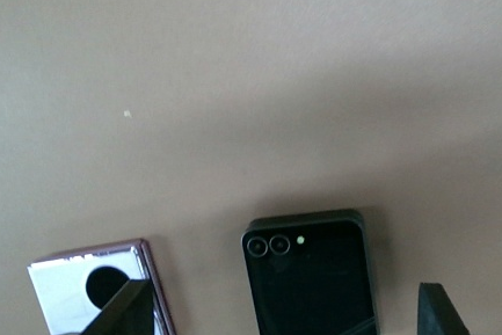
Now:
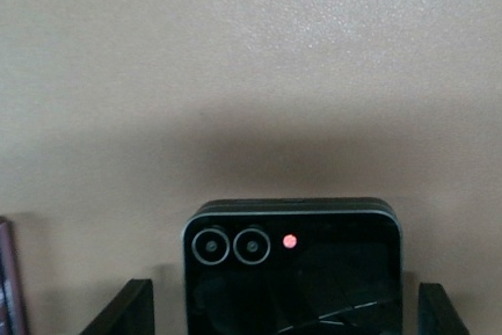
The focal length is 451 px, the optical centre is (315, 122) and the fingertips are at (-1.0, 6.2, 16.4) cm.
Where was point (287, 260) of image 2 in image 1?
[301, 250]
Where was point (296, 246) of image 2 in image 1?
[304, 242]
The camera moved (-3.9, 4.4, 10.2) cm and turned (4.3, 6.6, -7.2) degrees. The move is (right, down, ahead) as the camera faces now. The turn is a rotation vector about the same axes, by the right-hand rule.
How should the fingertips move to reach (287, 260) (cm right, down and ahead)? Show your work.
Match in image 1: (301, 250)
Lens distortion: small
Without the rotation = (301, 250) rotated by (-4.3, -6.6, 7.2) degrees = (229, 283)
Parallax in x = 229 − 287 = -58 px
Pixels from centre = 229 − 315 = -86 px
Depth = (focal length × move right − pixels from centre × move ahead) ÷ parallax = (451 × (-3.9) − (-86) × 10.2) ÷ (-58) = (-1758.9 − (-877.2)) ÷ (-58) = -881.7 ÷ (-58) = 15.2 cm
Right of the camera = (x − centre x) × depth ÷ focal length = (287 − 315) × 15.2 ÷ 451 = -0.9 cm
Down from the camera = (y − centre y) × depth ÷ focal length = (260 − 122) × 15.2 ÷ 451 = 4.7 cm
Offset = (right, down, depth) − fingertips = (-0.9, 4.7, 15.2) − (-1.0, 6.2, 16.4) = (0.1, -1.5, -1.2) cm
Is that point where the fingertips would close? maybe
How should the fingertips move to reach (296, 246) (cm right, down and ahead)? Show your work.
Match in image 1: (304, 242)
Lens distortion: small
Without the rotation = (304, 242) rotated by (-4.3, -6.6, 7.2) degrees = (233, 275)
Parallax in x = 233 − 296 = -63 px
Pixels from centre = 233 − 315 = -82 px
Depth = (focal length × move right − pixels from centre × move ahead) ÷ parallax = (451 × (-3.9) − (-82) × 10.2) ÷ (-63) = (-1758.9 − (-836.4)) ÷ (-63) = -922.5 ÷ (-63) = 14.6 cm
Right of the camera = (x − centre x) × depth ÷ focal length = (296 − 315) × 14.6 ÷ 451 = -0.6 cm
Down from the camera = (y − centre y) × depth ÷ focal length = (246 − 122) × 14.6 ÷ 451 = 4.0 cm
Offset = (right, down, depth) − fingertips = (-0.6, 4.0, 14.6) − (-1.0, 6.2, 16.4) = (0.4, -2.2, -1.8) cm
Is that point where the fingertips would close? no
